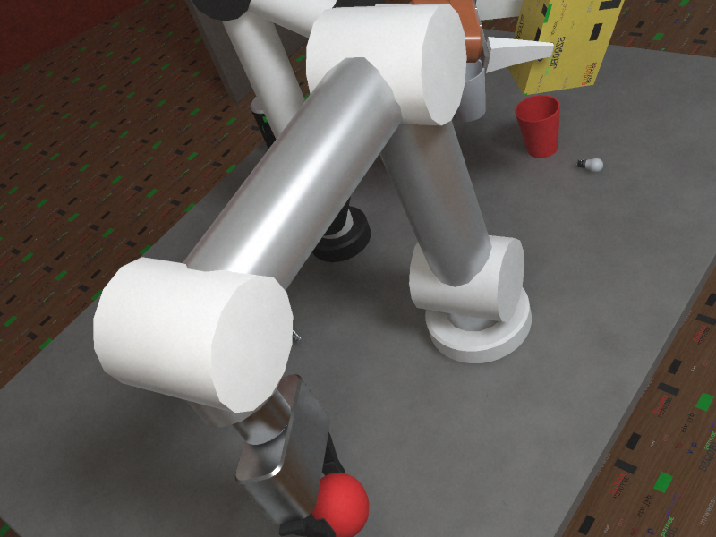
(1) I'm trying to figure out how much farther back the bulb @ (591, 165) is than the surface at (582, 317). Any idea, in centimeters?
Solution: 17 cm.
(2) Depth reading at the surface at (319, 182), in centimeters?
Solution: 65 cm.
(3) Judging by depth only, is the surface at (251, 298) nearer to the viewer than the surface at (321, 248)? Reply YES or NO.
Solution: YES.
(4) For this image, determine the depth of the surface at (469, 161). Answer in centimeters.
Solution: 133 cm.
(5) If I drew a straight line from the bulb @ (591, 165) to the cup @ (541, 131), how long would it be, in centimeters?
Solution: 10 cm.
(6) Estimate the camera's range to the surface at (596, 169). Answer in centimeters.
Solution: 121 cm.
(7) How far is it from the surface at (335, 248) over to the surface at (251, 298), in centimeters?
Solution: 63 cm.
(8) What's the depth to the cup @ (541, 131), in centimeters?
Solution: 124 cm.
